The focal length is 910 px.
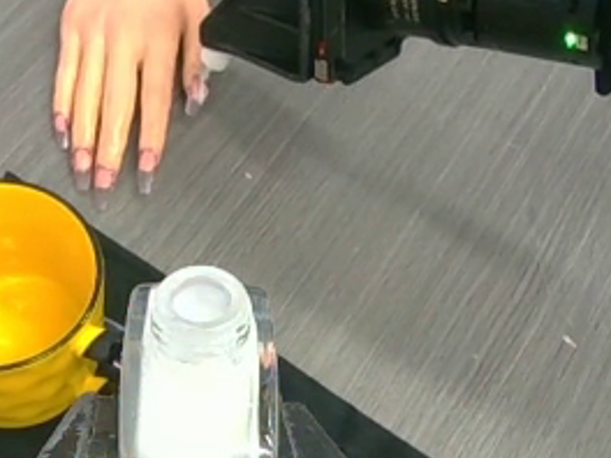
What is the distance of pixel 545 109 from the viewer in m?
0.57

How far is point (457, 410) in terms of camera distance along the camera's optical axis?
45.6cm

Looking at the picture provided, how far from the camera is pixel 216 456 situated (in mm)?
110

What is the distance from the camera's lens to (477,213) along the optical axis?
521mm

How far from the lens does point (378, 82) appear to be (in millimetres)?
558

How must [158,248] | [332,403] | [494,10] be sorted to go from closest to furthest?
1. [494,10]
2. [332,403]
3. [158,248]

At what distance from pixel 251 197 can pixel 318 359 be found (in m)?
0.10

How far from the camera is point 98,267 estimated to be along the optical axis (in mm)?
360

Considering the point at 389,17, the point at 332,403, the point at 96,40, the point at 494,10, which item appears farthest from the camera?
the point at 96,40

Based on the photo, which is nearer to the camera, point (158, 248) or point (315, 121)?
point (158, 248)

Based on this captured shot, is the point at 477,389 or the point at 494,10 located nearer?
the point at 494,10

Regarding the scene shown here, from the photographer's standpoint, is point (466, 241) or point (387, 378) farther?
point (466, 241)

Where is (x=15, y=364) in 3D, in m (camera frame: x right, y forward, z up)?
(-0.111, 0.337, -0.052)

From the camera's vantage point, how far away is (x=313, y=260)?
487 mm

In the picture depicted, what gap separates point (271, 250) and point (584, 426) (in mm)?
182

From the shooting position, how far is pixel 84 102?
19.43 inches

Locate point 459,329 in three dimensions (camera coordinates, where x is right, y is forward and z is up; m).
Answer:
(0.079, 0.480, -0.053)

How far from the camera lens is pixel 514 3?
360mm

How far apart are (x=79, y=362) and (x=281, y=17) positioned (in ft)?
0.61

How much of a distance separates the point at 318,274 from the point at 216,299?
369 millimetres

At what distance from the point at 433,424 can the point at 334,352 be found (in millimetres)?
60

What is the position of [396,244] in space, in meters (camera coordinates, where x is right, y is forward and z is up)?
(0.049, 0.501, -0.009)

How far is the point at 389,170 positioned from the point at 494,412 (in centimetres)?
14.9
